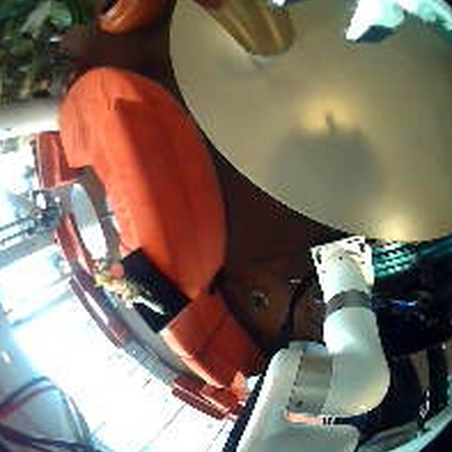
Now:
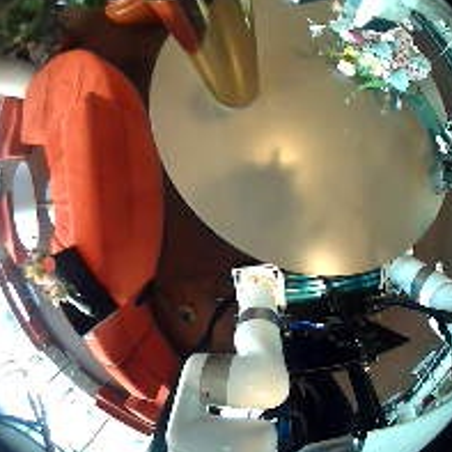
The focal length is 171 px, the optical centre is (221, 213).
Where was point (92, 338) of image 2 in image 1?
[168, 333]
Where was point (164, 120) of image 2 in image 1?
[198, 95]
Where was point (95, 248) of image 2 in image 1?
[160, 247]
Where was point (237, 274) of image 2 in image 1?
[318, 252]
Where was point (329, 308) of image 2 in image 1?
[419, 281]
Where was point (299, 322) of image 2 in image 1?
[387, 300]
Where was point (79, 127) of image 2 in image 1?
[116, 134]
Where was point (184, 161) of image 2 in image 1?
[233, 132]
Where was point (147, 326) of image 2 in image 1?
[221, 314]
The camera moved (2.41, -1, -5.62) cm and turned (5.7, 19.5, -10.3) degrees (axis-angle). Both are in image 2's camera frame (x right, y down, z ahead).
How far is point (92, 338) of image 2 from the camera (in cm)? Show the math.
In image 1: (168, 333)
Lens distortion: too large to triangulate
Depth by eye ≈ 83.0 cm
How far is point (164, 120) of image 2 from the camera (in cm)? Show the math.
In image 1: (198, 95)
Lens distortion: too large to triangulate
Depth by eye ≈ 37.0 cm
